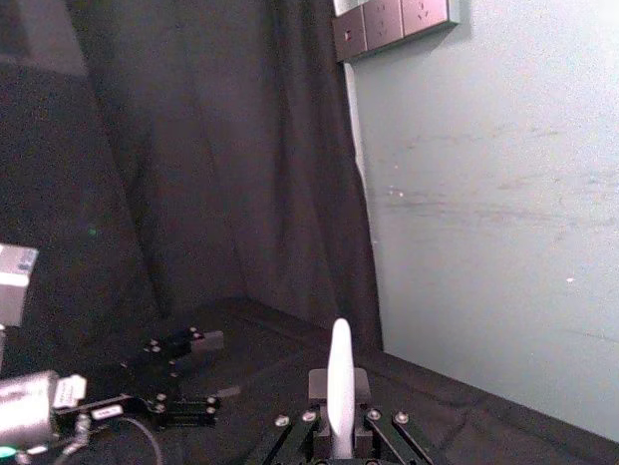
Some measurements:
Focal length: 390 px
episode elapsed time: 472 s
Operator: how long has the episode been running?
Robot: It has been running for 472 s.
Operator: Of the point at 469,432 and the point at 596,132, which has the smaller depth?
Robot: the point at 469,432
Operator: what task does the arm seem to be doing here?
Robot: Holding up a white object
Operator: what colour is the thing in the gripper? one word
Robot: White
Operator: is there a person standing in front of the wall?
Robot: No, nobody is standing there.
